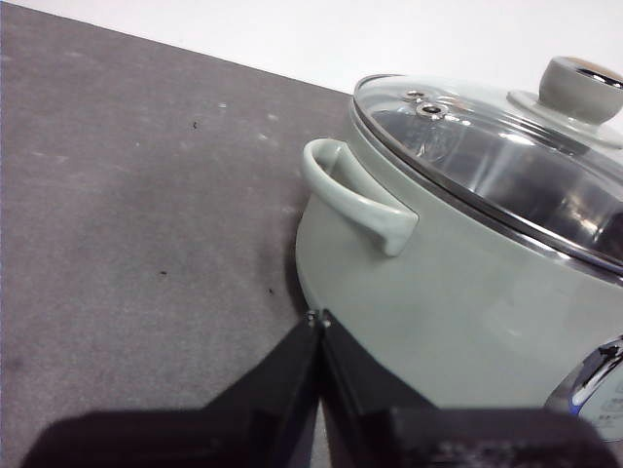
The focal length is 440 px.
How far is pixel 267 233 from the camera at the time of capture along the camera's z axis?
0.367m

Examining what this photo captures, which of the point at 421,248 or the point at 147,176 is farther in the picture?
the point at 147,176

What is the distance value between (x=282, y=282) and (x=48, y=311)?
14.6 centimetres

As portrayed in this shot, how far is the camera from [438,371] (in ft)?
0.721

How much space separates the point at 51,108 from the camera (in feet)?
1.399

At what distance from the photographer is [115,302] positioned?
0.265m

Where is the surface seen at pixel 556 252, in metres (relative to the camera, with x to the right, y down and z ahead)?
(0.097, 0.007, 0.181)

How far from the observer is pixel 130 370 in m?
0.233

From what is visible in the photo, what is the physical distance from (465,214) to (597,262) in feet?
0.176

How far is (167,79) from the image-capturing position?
57.6cm

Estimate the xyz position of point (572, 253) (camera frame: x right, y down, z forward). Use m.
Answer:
(0.102, 0.008, 0.179)

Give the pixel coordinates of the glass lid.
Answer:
(487, 146)

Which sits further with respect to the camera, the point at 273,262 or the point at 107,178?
the point at 107,178

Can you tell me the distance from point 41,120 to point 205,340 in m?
0.289

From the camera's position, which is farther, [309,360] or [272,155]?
[272,155]

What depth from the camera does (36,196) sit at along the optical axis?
320 mm

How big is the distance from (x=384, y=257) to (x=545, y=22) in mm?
761

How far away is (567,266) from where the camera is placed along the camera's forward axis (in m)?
0.178
